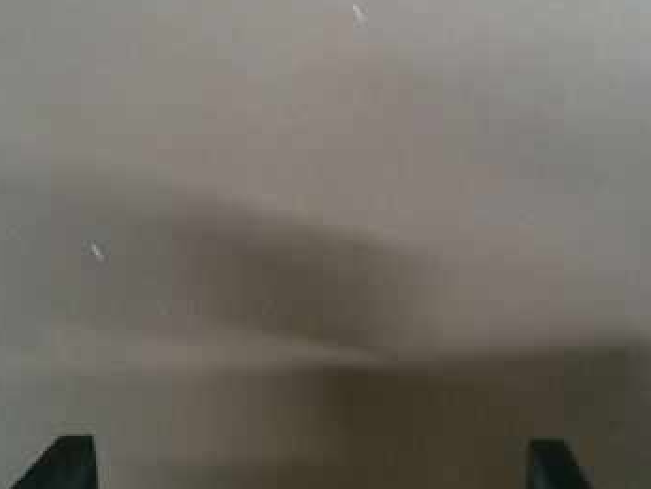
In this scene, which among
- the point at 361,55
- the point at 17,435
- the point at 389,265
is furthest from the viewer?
the point at 17,435

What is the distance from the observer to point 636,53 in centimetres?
18.1

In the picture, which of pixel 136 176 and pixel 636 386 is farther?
pixel 636 386

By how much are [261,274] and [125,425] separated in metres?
0.07

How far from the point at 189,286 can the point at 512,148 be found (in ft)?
0.32

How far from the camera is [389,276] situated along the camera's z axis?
0.676ft

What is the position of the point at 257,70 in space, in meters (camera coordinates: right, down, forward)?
(-0.017, -0.044, 0.183)

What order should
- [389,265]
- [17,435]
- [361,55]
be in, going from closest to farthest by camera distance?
[361,55] < [389,265] < [17,435]

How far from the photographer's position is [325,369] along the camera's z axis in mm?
218

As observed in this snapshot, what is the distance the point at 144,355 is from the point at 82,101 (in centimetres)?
7.5

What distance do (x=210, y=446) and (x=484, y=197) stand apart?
11.3 centimetres

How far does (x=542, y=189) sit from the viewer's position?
0.643 ft

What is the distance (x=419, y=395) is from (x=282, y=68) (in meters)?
0.10

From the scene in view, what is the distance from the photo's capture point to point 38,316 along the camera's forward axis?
21.1 centimetres

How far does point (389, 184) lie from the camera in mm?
195

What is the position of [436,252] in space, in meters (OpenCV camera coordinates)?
(0.031, 0.002, 0.203)

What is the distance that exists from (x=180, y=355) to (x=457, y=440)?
8.9 cm

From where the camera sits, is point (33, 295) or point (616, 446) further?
point (616, 446)

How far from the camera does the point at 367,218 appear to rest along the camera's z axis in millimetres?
199

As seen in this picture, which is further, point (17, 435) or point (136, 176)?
point (17, 435)

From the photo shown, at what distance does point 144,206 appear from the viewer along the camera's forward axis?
0.648 ft

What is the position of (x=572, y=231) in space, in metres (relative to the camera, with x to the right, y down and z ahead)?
(0.069, -0.004, 0.201)

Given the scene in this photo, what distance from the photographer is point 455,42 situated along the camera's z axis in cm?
18.0
